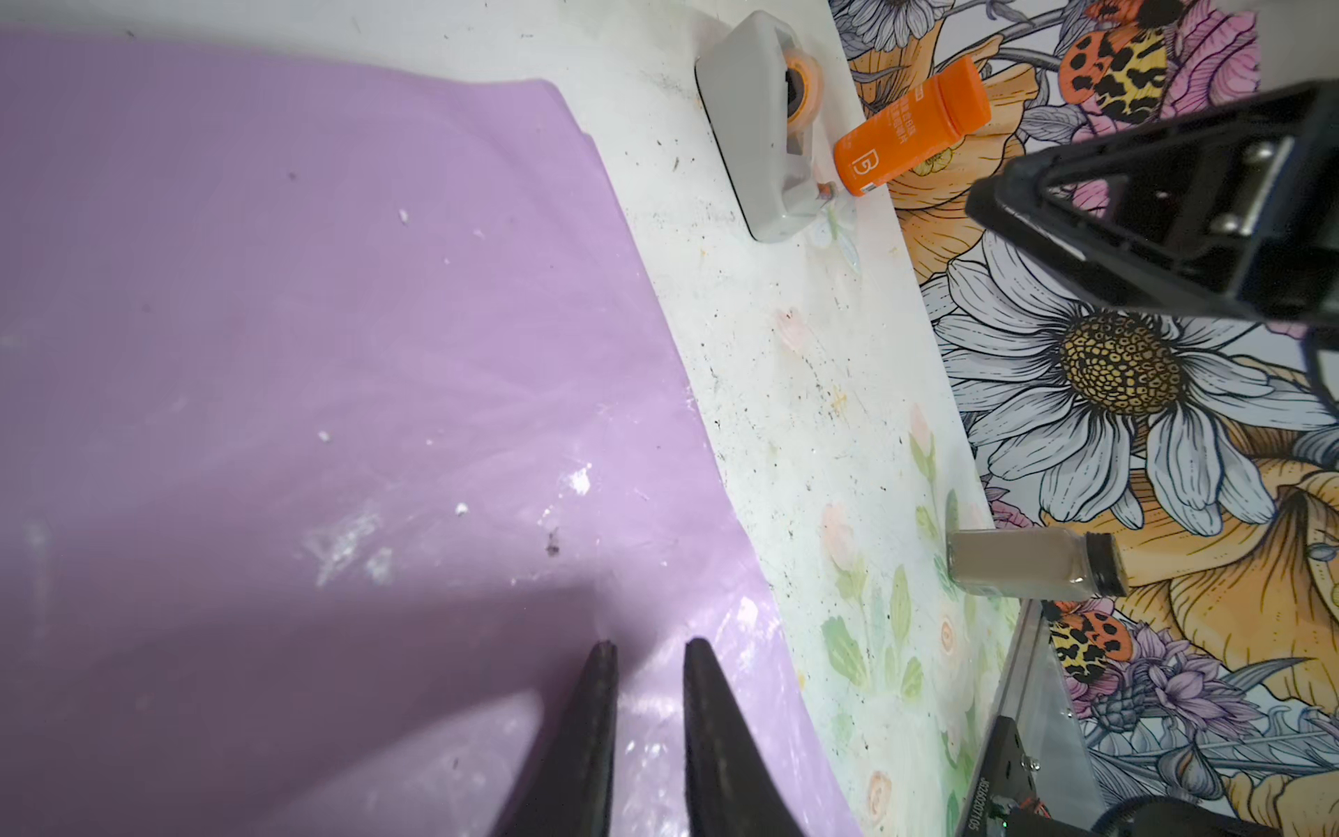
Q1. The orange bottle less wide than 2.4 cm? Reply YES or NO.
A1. NO

